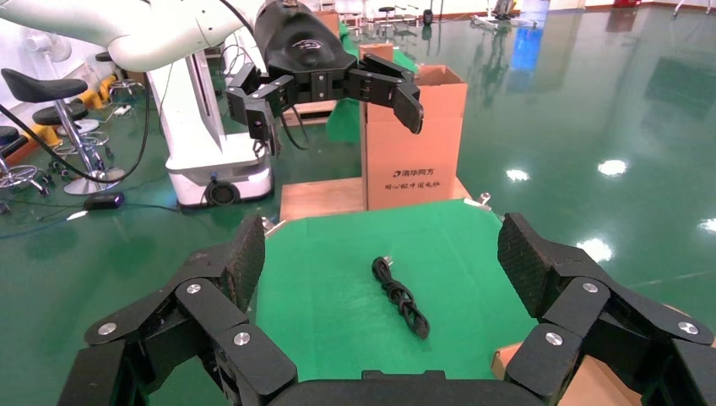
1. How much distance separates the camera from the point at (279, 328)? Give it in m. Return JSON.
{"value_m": 0.691}
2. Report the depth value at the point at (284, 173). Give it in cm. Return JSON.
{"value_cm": 258.4}
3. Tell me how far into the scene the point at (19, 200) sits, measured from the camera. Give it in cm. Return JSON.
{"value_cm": 255.5}
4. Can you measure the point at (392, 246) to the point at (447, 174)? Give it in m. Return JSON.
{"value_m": 0.899}
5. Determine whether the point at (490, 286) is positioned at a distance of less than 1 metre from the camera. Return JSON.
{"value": true}
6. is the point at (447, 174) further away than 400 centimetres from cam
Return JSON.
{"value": false}
